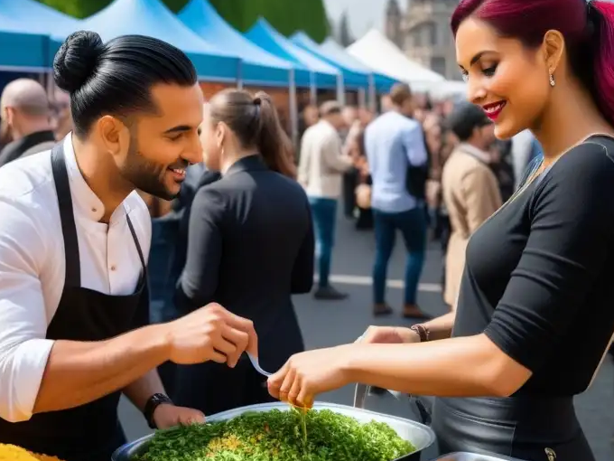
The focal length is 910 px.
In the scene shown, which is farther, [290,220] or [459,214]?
[459,214]

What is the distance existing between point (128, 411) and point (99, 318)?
384 centimetres

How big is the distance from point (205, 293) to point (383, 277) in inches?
193

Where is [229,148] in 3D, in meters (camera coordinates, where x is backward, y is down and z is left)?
(-4.13, -0.37, 0.35)

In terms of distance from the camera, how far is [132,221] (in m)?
2.26

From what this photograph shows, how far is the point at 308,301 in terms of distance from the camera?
30.7ft

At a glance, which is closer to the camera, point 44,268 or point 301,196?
point 44,268

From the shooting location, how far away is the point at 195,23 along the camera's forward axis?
14978mm

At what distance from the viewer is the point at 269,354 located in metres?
3.88

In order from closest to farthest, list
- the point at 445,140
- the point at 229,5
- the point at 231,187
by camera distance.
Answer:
the point at 231,187 < the point at 445,140 < the point at 229,5

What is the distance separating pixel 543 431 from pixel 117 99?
1.19m

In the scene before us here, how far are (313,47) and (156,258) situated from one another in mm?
18474

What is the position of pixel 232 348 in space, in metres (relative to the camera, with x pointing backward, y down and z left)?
(-1.81, 0.23, 0.15)

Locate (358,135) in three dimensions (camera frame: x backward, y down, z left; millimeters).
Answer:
(-13438, -1400, -761)

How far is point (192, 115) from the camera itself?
2031 mm

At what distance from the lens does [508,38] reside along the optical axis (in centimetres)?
193

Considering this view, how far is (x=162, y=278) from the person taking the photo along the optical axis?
591cm

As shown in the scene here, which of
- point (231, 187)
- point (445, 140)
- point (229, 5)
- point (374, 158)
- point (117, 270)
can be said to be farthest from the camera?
point (229, 5)

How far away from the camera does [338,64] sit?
23.0 metres

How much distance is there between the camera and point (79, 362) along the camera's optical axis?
5.78 ft

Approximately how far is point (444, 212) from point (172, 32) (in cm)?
572

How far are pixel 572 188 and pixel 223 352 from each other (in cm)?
75

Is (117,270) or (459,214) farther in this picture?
(459,214)
